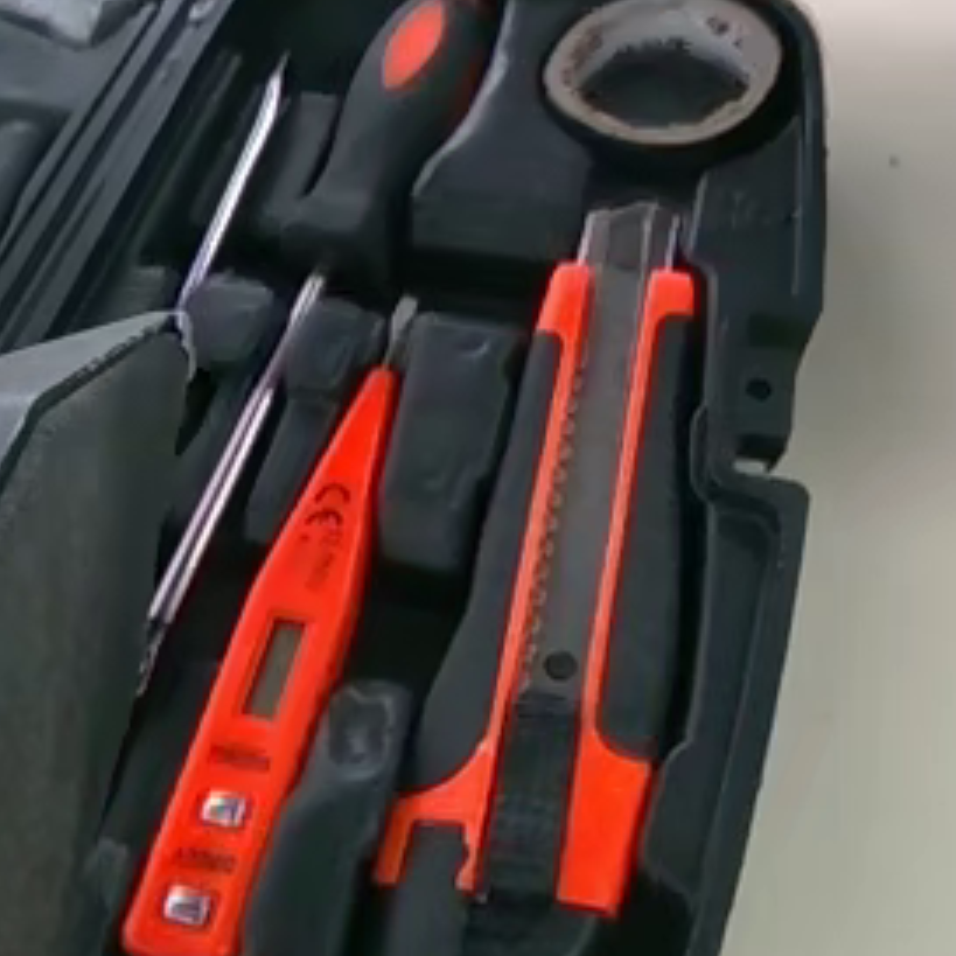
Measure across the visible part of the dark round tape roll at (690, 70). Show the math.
Real size: about 5.2 cm
Endpoints: (544, 70), (779, 70)
Apparent size = 779 - 544 = 235 px
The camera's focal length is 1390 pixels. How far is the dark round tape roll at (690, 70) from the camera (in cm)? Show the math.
Depth = focal length * real size / apparent size = 1390 * 5.2 / 235 = 30.8 cm
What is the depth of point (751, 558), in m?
0.228
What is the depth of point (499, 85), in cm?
30.6
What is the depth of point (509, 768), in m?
0.206
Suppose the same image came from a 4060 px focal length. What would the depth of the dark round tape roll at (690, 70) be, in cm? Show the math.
Depth = focal length * real size / apparent size = 4060 * 5.2 / 235 = 89.8 cm
